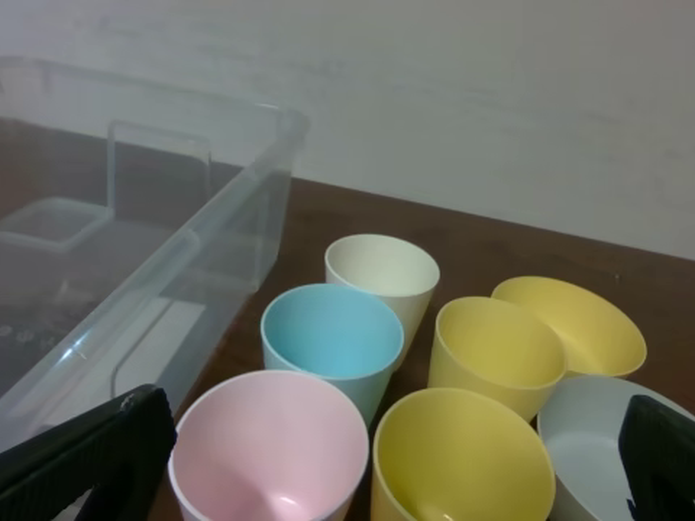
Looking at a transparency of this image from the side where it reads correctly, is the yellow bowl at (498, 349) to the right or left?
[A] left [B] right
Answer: B
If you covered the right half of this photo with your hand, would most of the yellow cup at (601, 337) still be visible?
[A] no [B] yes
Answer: A
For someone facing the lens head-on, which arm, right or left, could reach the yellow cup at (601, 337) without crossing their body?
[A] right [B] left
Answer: B
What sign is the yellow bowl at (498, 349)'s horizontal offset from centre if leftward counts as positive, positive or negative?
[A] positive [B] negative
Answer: B
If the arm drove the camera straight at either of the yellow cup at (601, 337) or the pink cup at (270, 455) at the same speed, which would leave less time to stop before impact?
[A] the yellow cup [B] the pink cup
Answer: B
